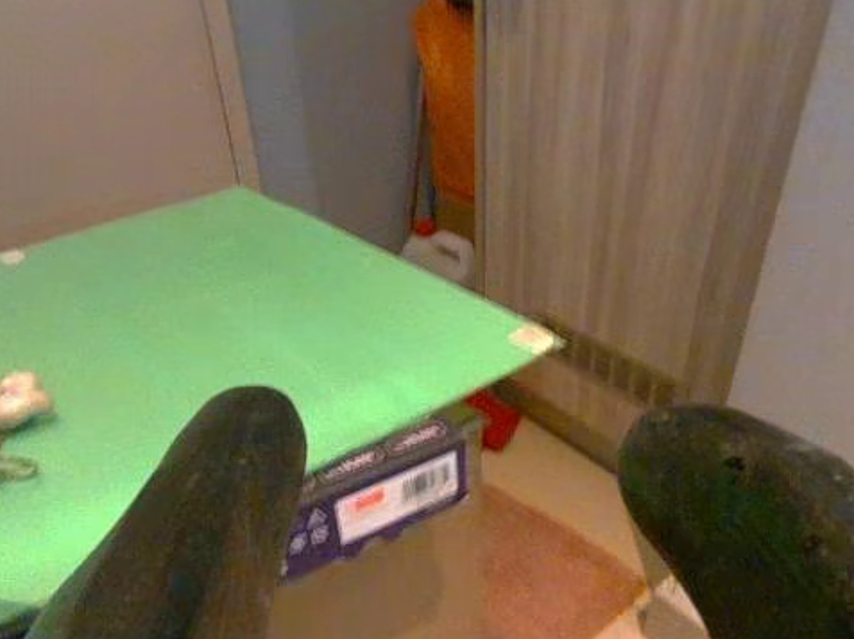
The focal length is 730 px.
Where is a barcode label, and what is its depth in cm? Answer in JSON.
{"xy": [384, 503], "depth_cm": 41.3}
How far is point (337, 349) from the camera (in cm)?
46.4
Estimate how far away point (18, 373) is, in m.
0.417
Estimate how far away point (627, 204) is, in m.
0.871
